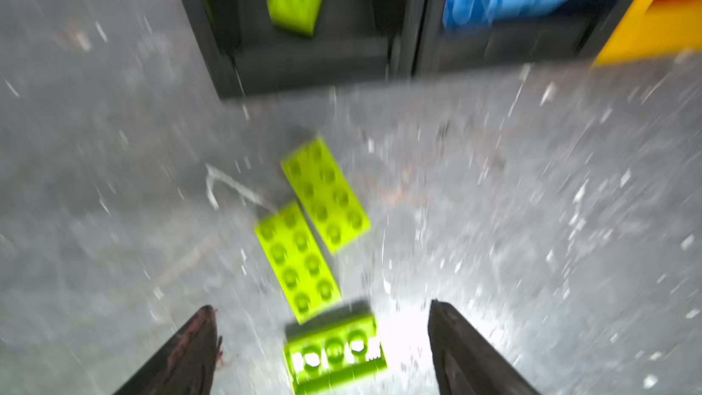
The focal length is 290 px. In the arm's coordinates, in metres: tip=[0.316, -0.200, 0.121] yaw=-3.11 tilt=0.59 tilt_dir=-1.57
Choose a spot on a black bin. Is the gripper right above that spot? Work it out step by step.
Black bin: at (259, 58)
Where the gripper would land: (319, 267)
Offset right in the picture ≈ -0.035 m
Offset up in the picture ≈ 0.116 m
Picture right, in the arm's axes = (cos(yaw), sin(yaw)) = (cos(-3.11), sin(-3.11)) = (-1.000, -0.032)
Picture up, in the arm's axes = (-sin(yaw), cos(yaw)) = (0.032, -1.000)
Move = offset right × picture right + offset up × picture up = -0.035 × (-1.000, -0.032) + 0.116 × (0.032, -1.000) = (0.039, -0.115) m
Goal = tip + move = (0.316, -0.200) + (0.039, -0.115) = (0.355, -0.315) m
Length of the move = √(0.039² + (-0.115)²) = 0.121 m
Lined up (within 0.02 m)? 0.121 ≥ 0.02, so no
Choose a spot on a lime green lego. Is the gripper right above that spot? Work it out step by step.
Lime green lego: at (321, 187)
Where the gripper would land: (319, 267)
Offset right in the picture ≈ 0.002 m
Offset up in the picture ≈ 0.048 m
Picture right, in the arm's axes = (cos(yaw), sin(yaw)) = (cos(-3.11), sin(-3.11)) = (-1.000, -0.032)
Picture up, in the arm's axes = (-sin(yaw), cos(yaw)) = (0.032, -1.000)
Move = offset right × picture right + offset up × picture up = 0.002 × (-1.000, -0.032) + 0.048 × (0.032, -1.000) = (0.000, -0.048) m
Goal = tip + move = (0.316, -0.200) + (0.000, -0.048) = (0.316, -0.248) m
Length of the move = √(0.000² + (-0.048)²) = 0.048 m
Lined up (within 0.02 m)? 0.048 ≥ 0.02, so no
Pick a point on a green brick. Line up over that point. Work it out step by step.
Green brick: at (310, 288)
Where the gripper would land: (319, 267)
Offset right in the picture ≈ -0.005 m
Offset up in the picture ≈ -0.012 m
Picture right, in the arm's axes = (cos(yaw), sin(yaw)) = (cos(-3.11), sin(-3.11)) = (-1.000, -0.032)
Picture up, in the arm's axes = (-sin(yaw), cos(yaw)) = (0.032, -1.000)
Move = offset right × picture right + offset up × picture up = -0.005 × (-1.000, -0.032) + (-0.012) × (0.032, -1.000) = (0.005, 0.012) m
Goal = tip + move = (0.316, -0.200) + (0.005, 0.012) = (0.321, -0.188) m
Length of the move = √(0.005² + 0.012²) = 0.013 m
Lined up to begin with (within 0.02 m)? 0.013 < 0.02, so yes
